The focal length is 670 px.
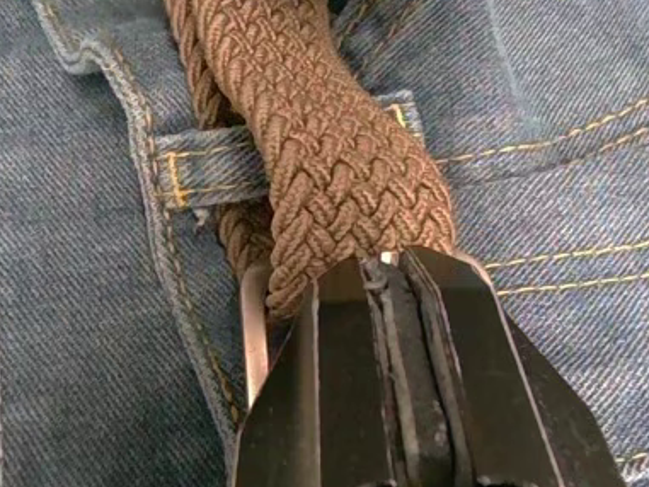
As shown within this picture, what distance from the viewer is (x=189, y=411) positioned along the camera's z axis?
121 mm

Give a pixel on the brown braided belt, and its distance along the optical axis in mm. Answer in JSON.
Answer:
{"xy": [309, 113], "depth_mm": 108}

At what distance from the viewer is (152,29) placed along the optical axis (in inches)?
5.76

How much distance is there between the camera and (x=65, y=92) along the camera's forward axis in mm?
151

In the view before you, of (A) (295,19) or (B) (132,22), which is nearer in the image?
(A) (295,19)

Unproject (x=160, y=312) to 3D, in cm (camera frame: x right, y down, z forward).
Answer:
(-3.1, 1.3, 12.9)

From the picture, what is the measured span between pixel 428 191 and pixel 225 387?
48 millimetres

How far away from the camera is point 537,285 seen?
131 millimetres

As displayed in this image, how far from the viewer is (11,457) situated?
0.388 feet

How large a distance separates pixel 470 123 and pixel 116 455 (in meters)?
0.096

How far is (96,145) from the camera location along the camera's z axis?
5.68 inches

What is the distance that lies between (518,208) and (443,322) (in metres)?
0.073

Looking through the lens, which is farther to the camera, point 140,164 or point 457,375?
point 140,164

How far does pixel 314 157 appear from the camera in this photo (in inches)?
4.11

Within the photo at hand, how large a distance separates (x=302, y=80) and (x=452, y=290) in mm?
51

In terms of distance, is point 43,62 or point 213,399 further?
point 43,62

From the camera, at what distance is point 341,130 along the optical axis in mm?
107

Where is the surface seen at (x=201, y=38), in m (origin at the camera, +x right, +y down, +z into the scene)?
(-0.022, -0.036, 0.119)
